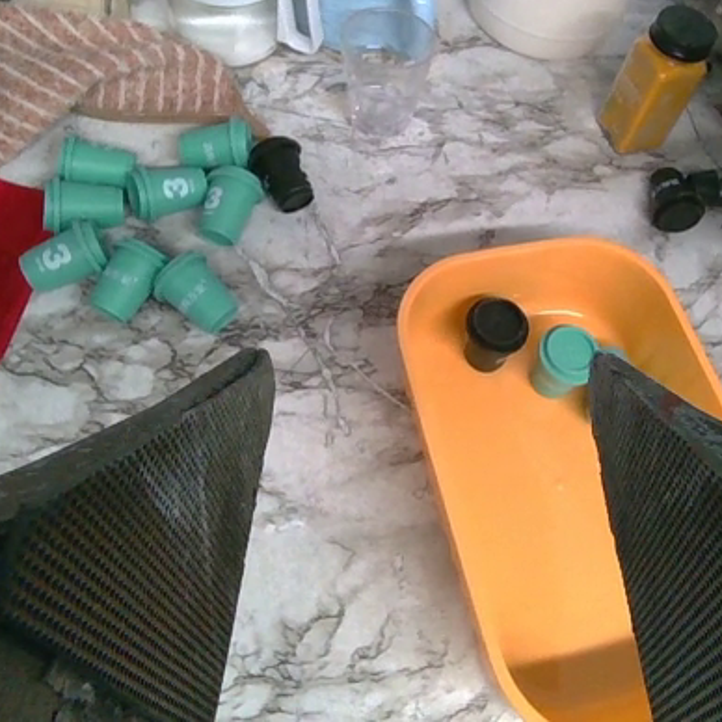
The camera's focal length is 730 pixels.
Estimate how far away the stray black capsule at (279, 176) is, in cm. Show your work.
Actual size ≈ 5.1 cm
Endpoints: (268, 136), (290, 213)
Size in pixels = √((290 - 268)² + (213 - 136)²) = 80 px
Distance = focal length × actual size / size in pixels = 730 × 5.1 / 80 = 46.5 cm
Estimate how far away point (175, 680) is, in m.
0.098
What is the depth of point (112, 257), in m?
0.411
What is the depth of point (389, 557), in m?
0.378
